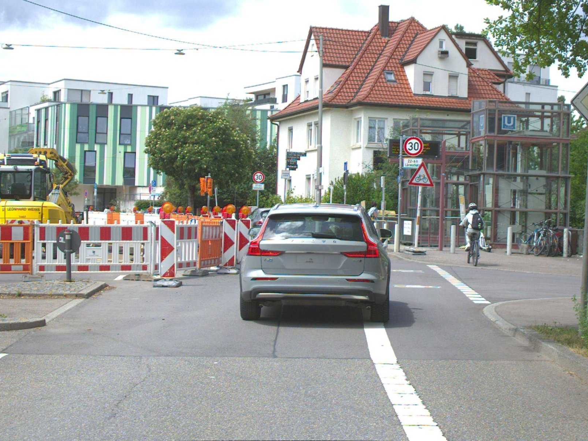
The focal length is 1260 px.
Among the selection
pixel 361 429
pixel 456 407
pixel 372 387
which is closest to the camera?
pixel 361 429

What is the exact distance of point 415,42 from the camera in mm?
75338

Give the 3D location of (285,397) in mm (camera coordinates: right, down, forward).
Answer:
(-69, 1369, 9826)

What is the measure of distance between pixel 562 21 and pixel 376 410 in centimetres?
772

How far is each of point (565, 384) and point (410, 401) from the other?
184 centimetres

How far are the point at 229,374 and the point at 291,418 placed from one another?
212 cm

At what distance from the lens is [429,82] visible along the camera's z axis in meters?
72.5

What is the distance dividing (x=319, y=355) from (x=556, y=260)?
25.5 m

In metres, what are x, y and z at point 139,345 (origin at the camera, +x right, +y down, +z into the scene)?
(-1.61, 1.29, 13.11)

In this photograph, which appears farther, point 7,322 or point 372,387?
point 7,322

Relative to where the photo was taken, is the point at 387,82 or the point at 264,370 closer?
the point at 264,370

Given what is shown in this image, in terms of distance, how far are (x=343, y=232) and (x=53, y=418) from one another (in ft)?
20.9

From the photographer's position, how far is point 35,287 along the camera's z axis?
1986cm

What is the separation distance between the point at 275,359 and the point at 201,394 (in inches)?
94.7

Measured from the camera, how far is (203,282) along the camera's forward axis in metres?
23.0

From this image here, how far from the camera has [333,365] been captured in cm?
1171

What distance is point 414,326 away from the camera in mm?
15420

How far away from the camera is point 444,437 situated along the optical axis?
8.24m

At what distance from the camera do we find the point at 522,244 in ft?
128

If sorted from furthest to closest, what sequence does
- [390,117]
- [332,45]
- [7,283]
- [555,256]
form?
[390,117] > [332,45] > [555,256] > [7,283]

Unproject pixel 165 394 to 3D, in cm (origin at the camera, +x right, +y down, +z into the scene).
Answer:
(-100, 135, 984)

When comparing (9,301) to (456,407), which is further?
(9,301)

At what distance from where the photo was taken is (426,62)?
7230cm
